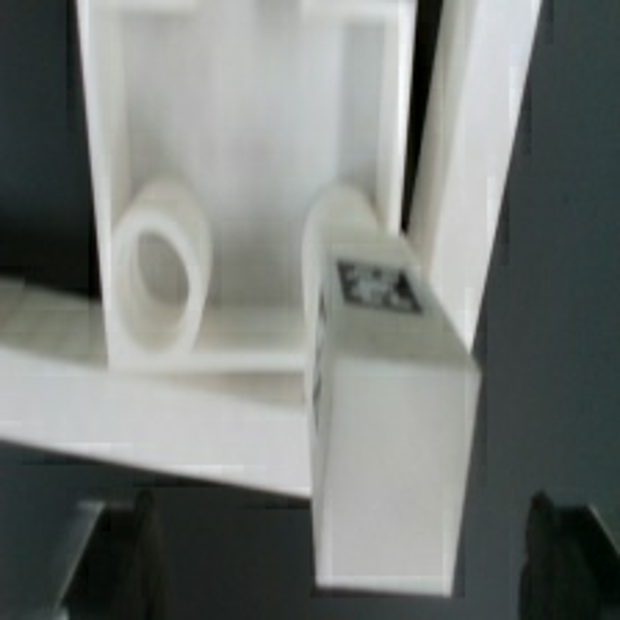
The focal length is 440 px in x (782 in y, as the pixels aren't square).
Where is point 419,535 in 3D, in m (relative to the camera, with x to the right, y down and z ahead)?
(0.024, 0.029, 0.100)

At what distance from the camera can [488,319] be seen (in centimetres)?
19.5

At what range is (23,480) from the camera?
19.5cm

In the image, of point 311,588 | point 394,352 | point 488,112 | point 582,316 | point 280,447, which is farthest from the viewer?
point 311,588

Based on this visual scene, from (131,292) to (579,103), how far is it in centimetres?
18.1

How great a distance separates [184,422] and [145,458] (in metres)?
0.017

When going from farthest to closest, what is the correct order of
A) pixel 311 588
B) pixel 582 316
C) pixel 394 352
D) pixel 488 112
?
1. pixel 311 588
2. pixel 582 316
3. pixel 488 112
4. pixel 394 352

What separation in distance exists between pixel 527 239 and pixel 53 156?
19.2 centimetres

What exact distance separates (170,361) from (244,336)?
1.11 inches

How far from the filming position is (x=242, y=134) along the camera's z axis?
6.70 inches

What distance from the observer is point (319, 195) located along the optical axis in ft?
0.583

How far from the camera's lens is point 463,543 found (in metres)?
0.220

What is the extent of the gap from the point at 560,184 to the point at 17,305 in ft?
0.717

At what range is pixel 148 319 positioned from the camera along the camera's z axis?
0.169 meters

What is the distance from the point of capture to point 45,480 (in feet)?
0.642

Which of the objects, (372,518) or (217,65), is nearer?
(372,518)

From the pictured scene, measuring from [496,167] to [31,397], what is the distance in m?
0.170

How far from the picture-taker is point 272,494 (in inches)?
8.14

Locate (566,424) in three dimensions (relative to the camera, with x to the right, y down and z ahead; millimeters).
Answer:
(120, 32, 209)

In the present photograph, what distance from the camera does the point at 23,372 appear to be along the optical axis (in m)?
0.156

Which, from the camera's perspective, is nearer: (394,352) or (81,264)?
(394,352)

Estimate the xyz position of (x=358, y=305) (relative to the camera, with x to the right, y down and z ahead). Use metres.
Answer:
(0.011, 0.000, 0.109)
